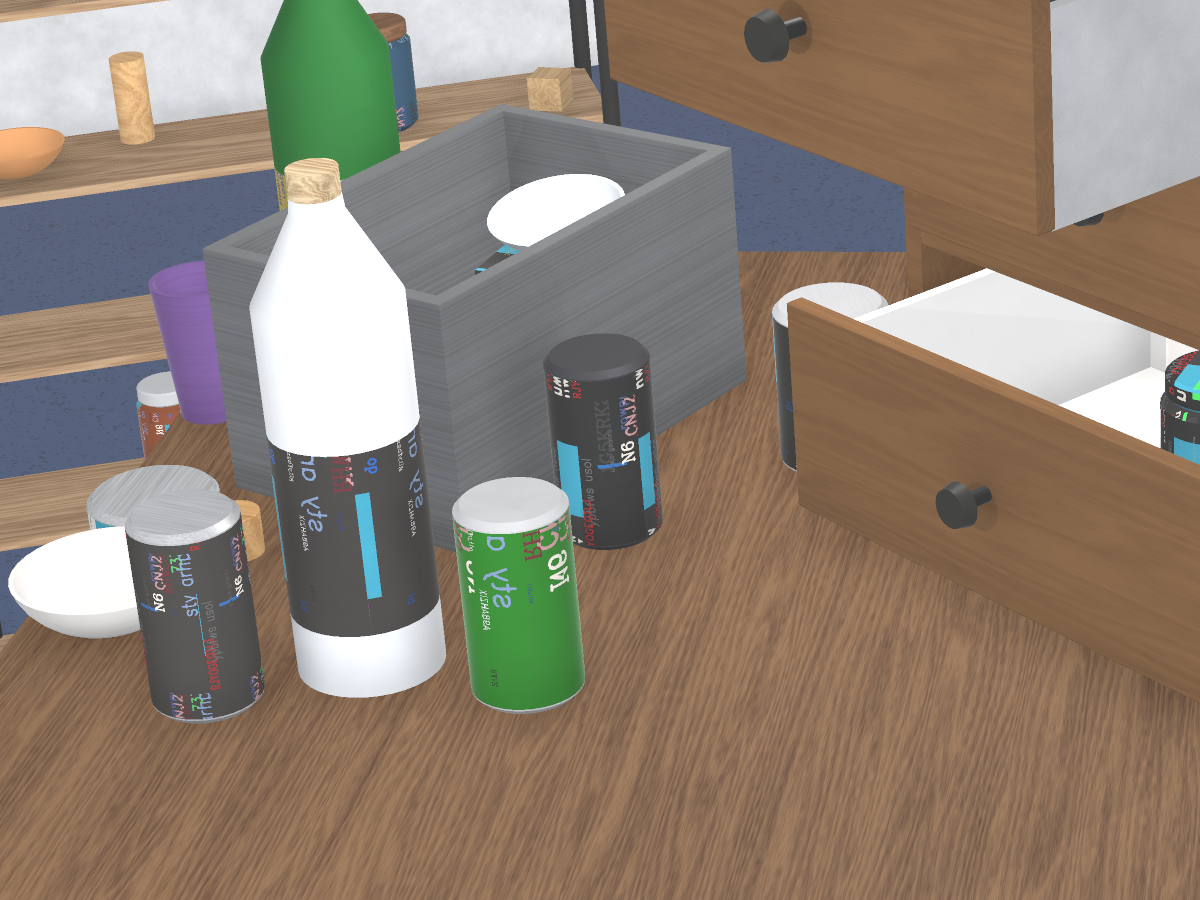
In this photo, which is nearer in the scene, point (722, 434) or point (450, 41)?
point (722, 434)

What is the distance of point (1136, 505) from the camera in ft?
5.938

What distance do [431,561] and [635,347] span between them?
0.213 m

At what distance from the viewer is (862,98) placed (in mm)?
1702

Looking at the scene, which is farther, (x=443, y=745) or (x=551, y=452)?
(x=551, y=452)

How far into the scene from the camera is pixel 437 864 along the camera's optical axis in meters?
1.762

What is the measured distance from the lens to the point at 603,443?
2042 mm

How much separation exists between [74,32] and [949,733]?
3.335 meters

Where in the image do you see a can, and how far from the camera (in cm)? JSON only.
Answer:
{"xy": [519, 594], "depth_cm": 186.3}

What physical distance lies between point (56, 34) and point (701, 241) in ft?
9.490

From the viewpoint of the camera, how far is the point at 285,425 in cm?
186.9

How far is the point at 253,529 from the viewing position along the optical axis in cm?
209.7

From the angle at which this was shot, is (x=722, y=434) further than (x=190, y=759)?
Yes

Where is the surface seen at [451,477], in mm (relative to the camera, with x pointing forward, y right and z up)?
(2067, -92, -17)

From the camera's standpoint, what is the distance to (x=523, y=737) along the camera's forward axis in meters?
1.876

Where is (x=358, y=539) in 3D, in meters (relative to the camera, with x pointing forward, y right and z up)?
(1.889, -0.137, -0.051)

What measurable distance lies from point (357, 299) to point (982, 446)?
0.368 m

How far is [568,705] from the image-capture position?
74.99 inches
